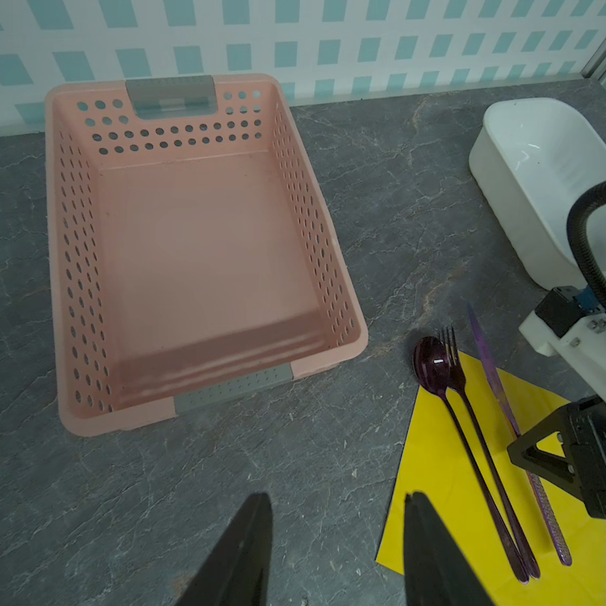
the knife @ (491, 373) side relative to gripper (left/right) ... Right
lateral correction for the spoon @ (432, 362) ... Right
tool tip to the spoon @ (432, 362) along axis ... 0.23 metres
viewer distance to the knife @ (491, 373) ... 0.38 metres
